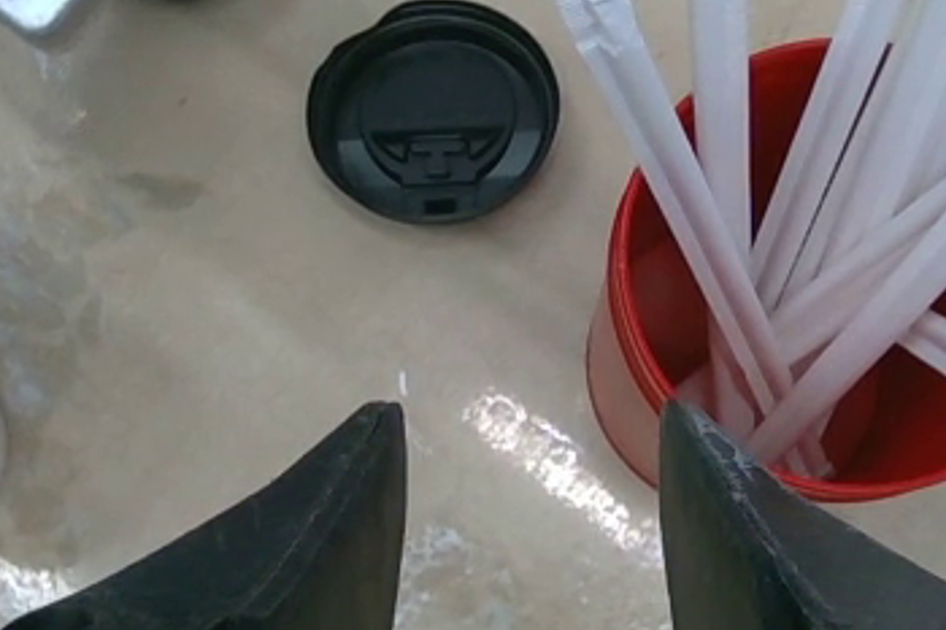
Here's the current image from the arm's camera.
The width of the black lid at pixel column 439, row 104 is 9.1 centimetres.
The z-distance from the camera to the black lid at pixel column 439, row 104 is 40.2 centimetres.
